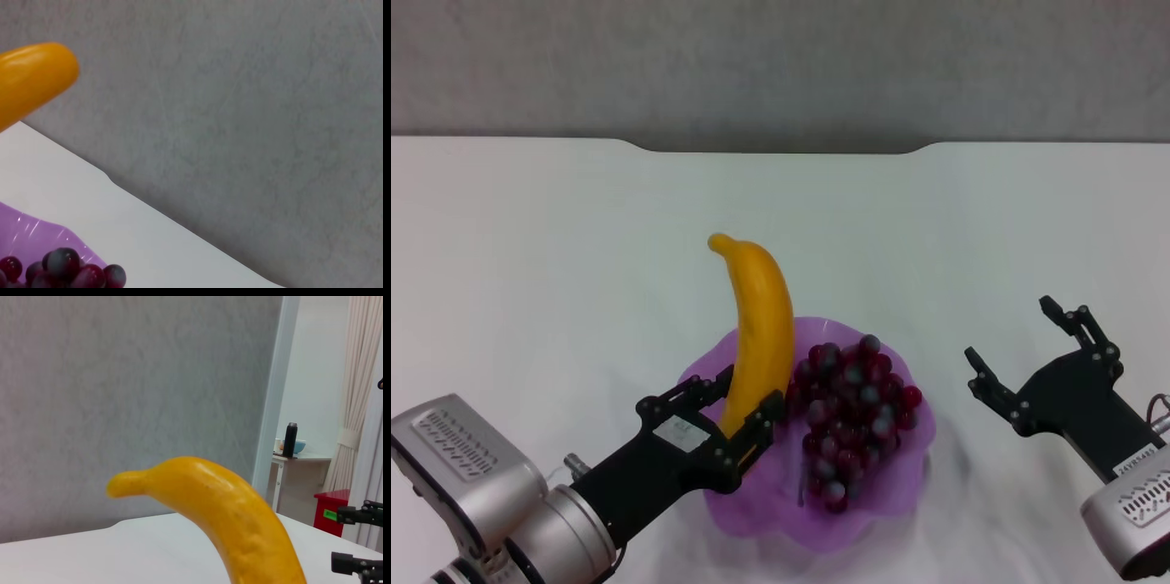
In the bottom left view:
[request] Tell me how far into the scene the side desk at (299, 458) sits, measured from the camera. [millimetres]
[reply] Around 2132 mm.
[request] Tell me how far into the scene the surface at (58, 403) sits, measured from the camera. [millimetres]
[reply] Around 569 mm.
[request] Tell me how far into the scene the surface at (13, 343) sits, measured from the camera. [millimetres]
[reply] Around 506 mm.
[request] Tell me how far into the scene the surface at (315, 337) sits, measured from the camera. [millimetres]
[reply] Around 2505 mm.
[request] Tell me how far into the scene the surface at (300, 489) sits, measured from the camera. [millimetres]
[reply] Around 2406 mm.
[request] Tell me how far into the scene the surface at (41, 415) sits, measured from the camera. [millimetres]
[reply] Around 554 mm.
